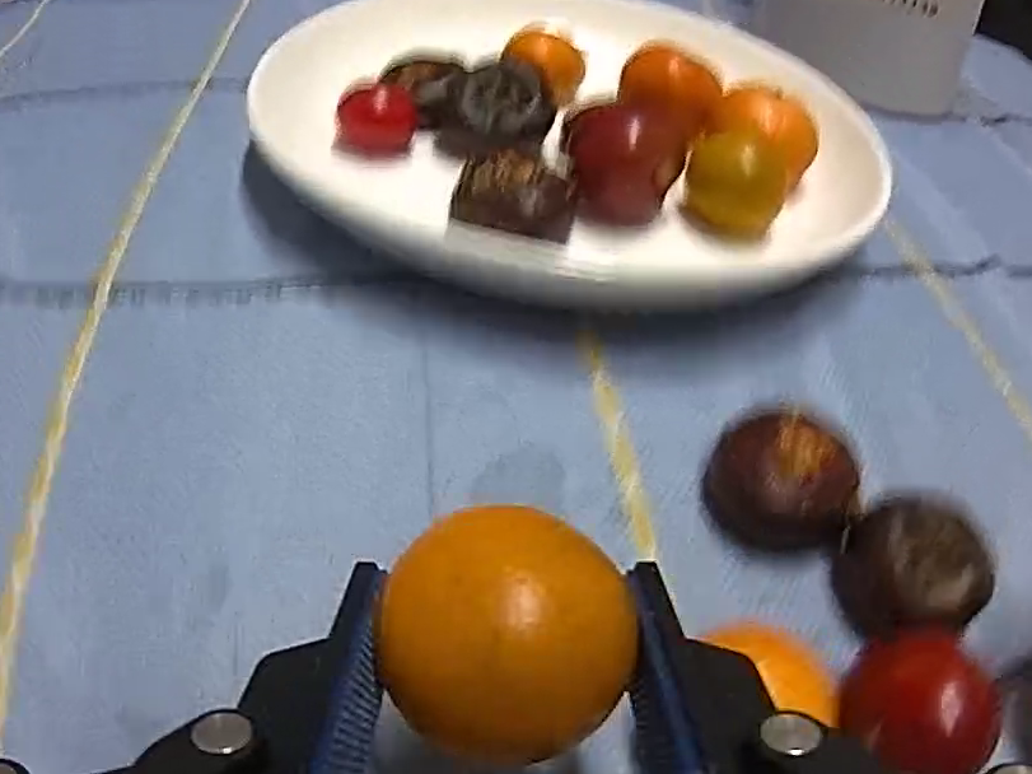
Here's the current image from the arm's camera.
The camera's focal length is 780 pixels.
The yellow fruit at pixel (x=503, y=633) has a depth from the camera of 9.4cm.
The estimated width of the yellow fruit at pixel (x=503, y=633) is 3.5cm.
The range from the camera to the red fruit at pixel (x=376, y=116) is 27.5cm.
